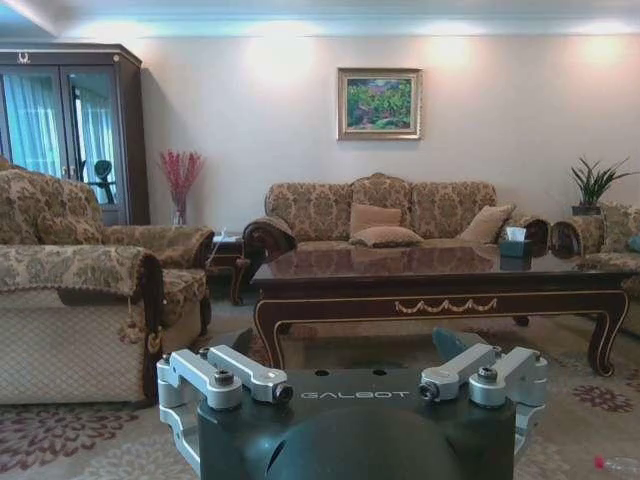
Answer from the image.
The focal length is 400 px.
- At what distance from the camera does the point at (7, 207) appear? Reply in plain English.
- The camera is separated from the point at (7, 207) by 1.66 meters.
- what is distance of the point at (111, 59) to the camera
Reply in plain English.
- In this image, the depth of the point at (111, 59) is roughly 3.25 meters.
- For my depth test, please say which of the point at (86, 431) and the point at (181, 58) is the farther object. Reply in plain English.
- Between the point at (181, 58) and the point at (86, 431), the one that lies farther from the camera is the point at (181, 58).
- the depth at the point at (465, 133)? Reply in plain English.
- The depth at the point at (465, 133) is 3.87 meters.
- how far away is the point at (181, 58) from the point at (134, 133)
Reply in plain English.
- The point at (134, 133) and the point at (181, 58) are 0.86 meters apart.
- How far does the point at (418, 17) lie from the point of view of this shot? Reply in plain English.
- The point at (418, 17) is at a depth of 3.73 meters.
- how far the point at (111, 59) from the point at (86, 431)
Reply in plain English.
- Measured point to point, the point at (111, 59) and the point at (86, 431) are 3.01 meters apart.
